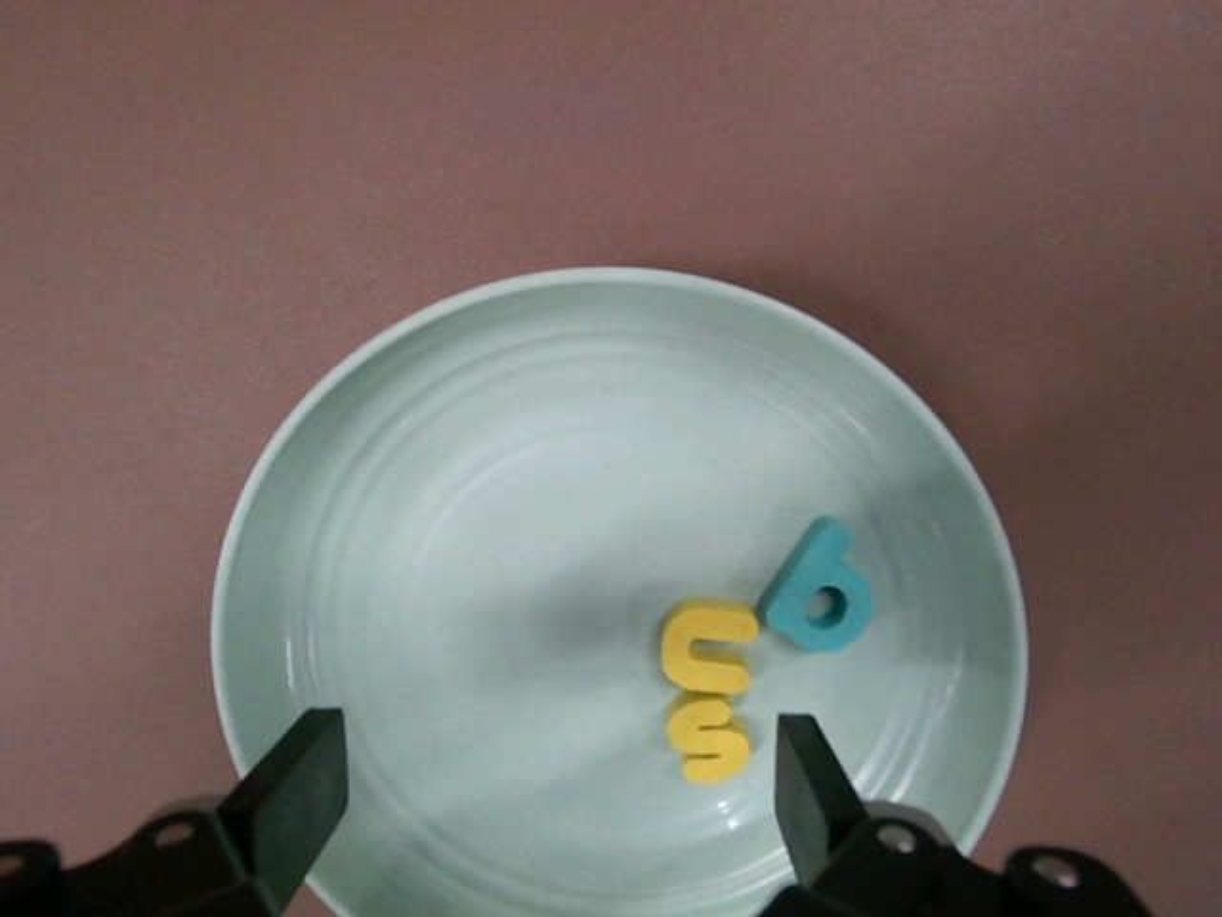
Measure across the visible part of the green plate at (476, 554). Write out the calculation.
True size ≈ 19.1 cm
Edges: (214, 593), (1020, 593)
Apparent size = 1020 − 214 = 806 px
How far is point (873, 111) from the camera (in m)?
0.175
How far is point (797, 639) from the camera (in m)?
0.191
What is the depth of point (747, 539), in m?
0.194
